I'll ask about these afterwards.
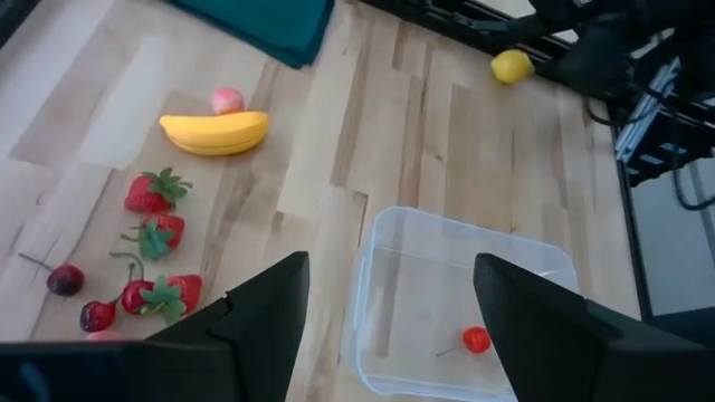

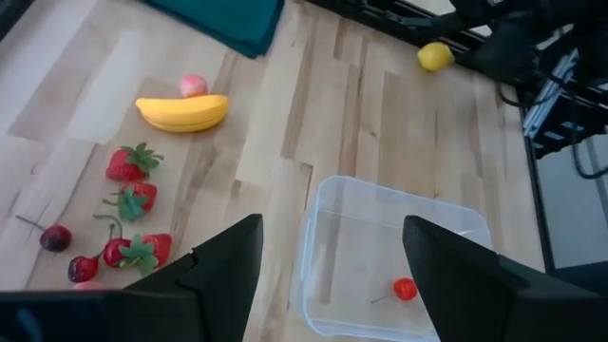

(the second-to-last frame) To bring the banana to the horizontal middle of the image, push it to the right.
